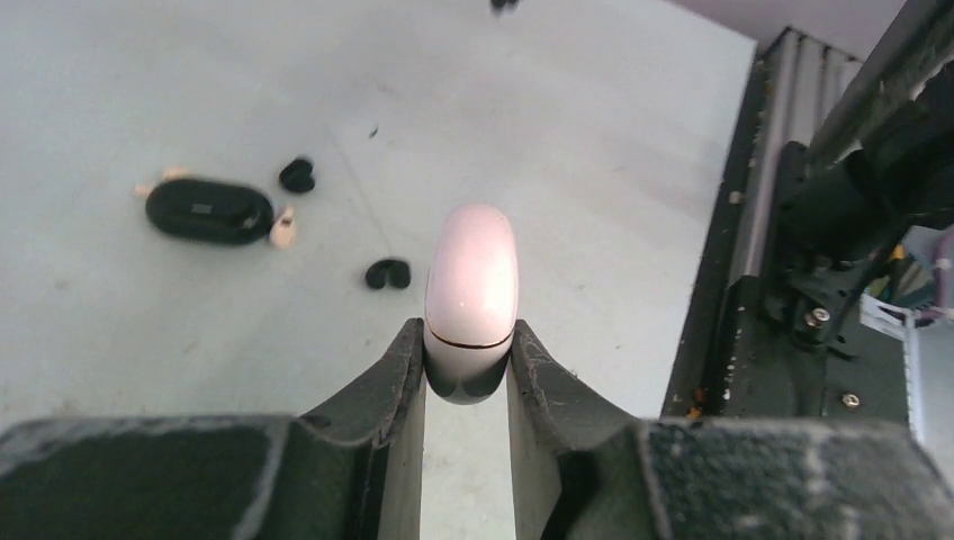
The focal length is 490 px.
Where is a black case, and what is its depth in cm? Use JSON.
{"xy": [209, 210], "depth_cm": 26.6}
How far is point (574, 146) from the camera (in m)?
0.381
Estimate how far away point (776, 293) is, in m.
0.331
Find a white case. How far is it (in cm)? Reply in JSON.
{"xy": [471, 287], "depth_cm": 11.4}
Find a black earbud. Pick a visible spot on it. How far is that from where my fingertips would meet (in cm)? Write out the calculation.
Where the fingertips would meet: at (472, 328), depth ~ 14.9 cm
Black earbud: at (297, 174), depth ~ 30.3 cm
Ahead = object depth - fingertip depth = 30.3 - 14.9 = 15.4 cm
Right of the fingertips ~ -11.2 cm
Down from the fingertips ~ -7.8 cm
Straight-line distance = sqrt(ahead**2 + right**2 + down**2) = sqrt(15.4**2 + (-11.2)**2 + (-7.8)**2) = 20.6 cm
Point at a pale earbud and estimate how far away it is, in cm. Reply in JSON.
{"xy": [282, 228], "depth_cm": 27.8}
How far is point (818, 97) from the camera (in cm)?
48.3
